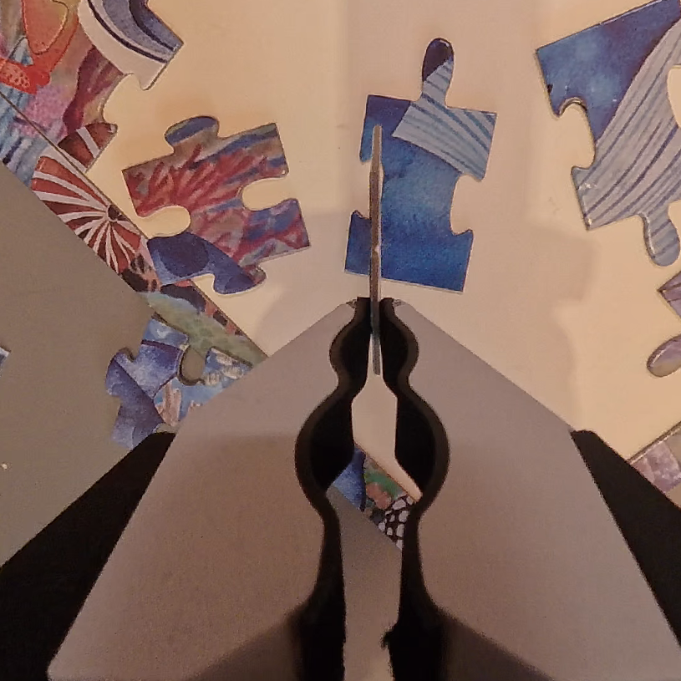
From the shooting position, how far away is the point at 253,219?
0.194 meters

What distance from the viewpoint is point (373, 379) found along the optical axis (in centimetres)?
20.0

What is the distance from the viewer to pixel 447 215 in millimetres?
183

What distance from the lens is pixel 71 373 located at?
220 millimetres

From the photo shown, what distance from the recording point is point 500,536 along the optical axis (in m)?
0.077

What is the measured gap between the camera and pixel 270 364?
110mm

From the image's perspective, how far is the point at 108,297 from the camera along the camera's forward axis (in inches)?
8.30

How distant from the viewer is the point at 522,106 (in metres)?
0.174
